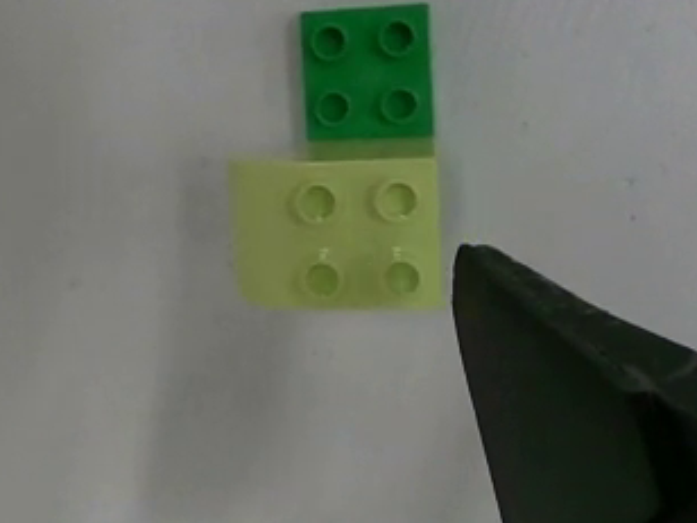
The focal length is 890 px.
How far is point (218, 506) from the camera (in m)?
0.25
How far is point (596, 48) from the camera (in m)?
0.21
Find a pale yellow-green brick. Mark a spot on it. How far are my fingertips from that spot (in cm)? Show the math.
Where the fingertips would meet: at (200, 265), depth ~ 14.9 cm
Pale yellow-green brick: at (331, 234), depth ~ 18.1 cm
Forward = object depth - fingertip depth = 18.1 - 14.9 = 3.2 cm
Right of the fingertips ~ 2.6 cm
Down from the fingertips ~ -0.3 cm
Total distance = sqrt(forward**2 + right**2 + down**2) = sqrt(3.2**2 + 2.6**2 + (-0.3)**2) = 4.1 cm
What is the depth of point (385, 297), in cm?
18.1
